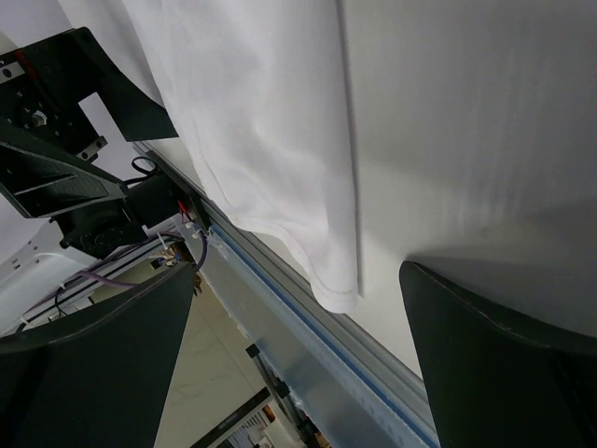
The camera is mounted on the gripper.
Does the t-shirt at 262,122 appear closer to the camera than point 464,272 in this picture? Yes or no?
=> no
